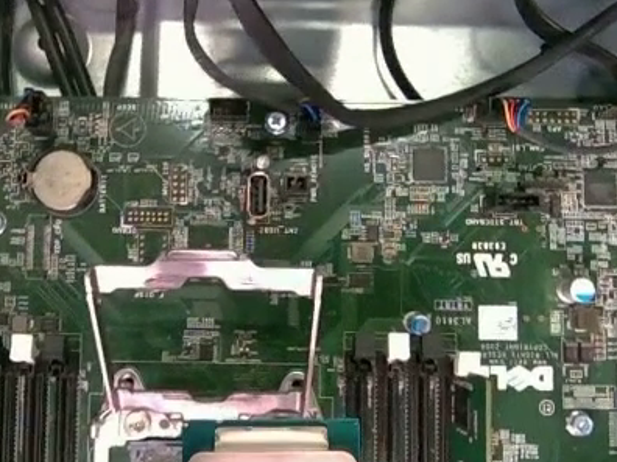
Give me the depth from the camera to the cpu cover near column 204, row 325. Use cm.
20.2 cm.

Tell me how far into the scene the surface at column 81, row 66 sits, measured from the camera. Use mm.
217 mm.

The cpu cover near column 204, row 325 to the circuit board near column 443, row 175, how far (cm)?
9.5 cm.

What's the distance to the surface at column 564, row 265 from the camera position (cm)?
21.7 cm.

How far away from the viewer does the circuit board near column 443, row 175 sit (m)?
0.216 m.

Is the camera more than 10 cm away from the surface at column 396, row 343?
Yes.

